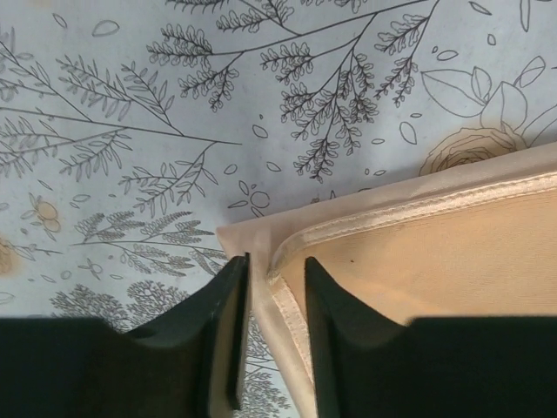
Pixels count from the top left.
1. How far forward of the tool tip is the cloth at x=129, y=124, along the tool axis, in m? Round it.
0.05m
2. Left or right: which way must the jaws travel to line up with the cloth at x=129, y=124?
Left
